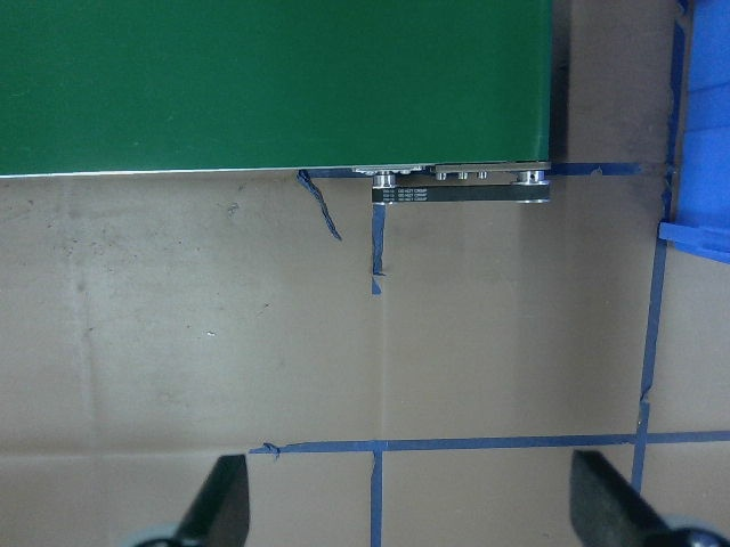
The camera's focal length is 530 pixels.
How far is point (x=371, y=207) from where the picture was taken in cm?
~44 centimeters
Depth reading at point (x=176, y=337) in cm?
~45 centimeters
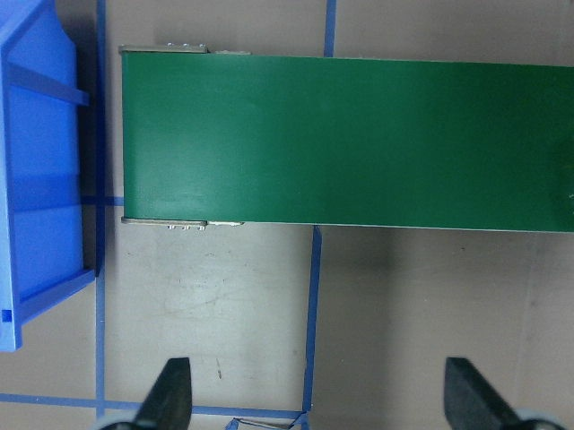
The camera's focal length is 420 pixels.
How far is point (x=103, y=81) from where the picture was taken in cm?
~44 centimeters
Depth reading at point (x=253, y=159) in cm?
~38 centimeters
